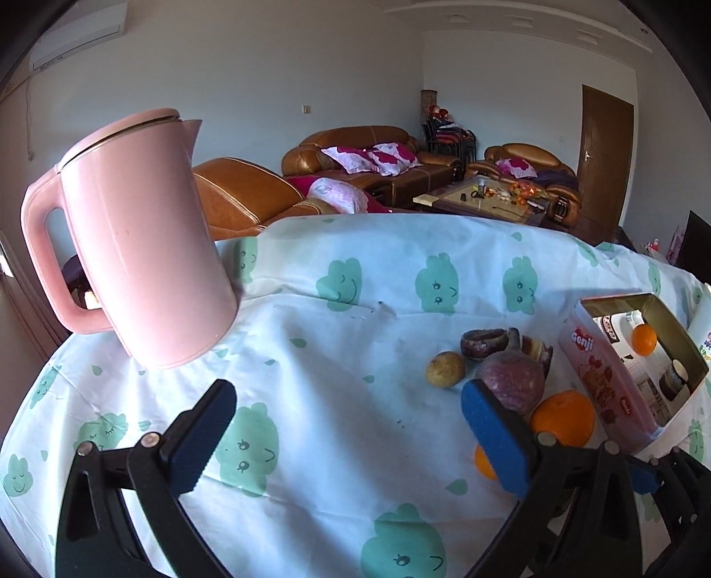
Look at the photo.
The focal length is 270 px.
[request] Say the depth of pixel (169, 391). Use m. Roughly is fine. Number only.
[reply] 0.19
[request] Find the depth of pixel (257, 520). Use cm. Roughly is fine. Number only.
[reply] 11
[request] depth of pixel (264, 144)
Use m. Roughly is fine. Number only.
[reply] 2.08
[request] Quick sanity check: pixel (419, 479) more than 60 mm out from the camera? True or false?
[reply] true
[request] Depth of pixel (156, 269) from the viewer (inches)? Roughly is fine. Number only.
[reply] 7
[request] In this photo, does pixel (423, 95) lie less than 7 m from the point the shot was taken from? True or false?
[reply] true
